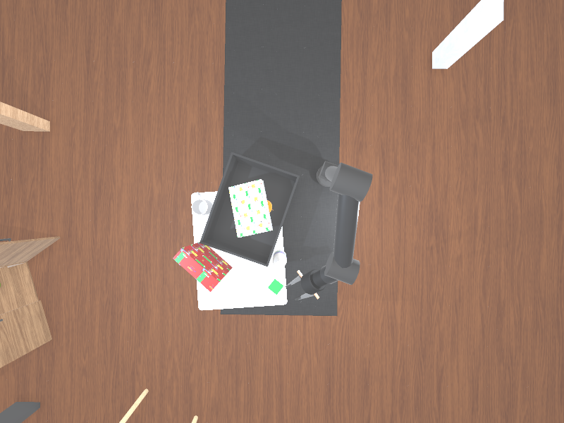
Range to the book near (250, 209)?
129 centimetres

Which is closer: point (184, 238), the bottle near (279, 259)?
the bottle near (279, 259)

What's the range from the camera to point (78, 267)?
206 centimetres

